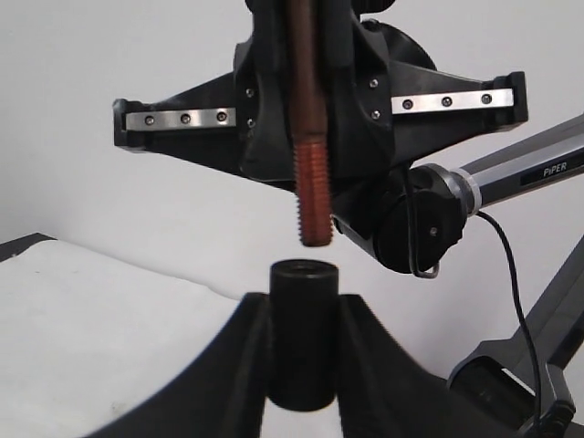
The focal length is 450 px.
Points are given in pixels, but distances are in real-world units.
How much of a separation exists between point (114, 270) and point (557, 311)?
63.9cm

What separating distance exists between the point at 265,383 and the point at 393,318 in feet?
2.152

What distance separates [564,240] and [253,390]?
0.676m

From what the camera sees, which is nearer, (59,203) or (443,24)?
(443,24)

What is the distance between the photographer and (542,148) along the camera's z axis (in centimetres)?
36.0

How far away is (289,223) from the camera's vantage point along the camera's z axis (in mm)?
726

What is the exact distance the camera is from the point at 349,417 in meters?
0.095

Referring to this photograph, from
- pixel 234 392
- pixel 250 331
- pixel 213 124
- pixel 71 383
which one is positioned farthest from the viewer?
pixel 71 383

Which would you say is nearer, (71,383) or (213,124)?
(213,124)

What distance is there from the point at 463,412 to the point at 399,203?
208 millimetres

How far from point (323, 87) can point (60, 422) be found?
1.488ft

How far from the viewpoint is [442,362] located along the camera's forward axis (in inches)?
29.01

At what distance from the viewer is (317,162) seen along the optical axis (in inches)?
4.43

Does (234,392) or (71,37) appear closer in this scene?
(234,392)

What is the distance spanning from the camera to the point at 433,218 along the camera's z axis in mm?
284

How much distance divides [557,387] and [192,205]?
547mm

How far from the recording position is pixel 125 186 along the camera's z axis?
745 mm

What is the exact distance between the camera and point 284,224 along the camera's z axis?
28.63 inches

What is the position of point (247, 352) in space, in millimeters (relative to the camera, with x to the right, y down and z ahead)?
(-9, 29, 85)

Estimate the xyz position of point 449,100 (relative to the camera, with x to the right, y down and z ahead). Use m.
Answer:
(0.062, -0.039, 0.179)

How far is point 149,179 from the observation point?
73.6 centimetres

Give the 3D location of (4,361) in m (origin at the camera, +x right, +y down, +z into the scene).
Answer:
(-0.307, 0.173, 0.484)

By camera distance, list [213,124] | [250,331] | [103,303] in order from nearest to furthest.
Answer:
1. [250,331]
2. [213,124]
3. [103,303]
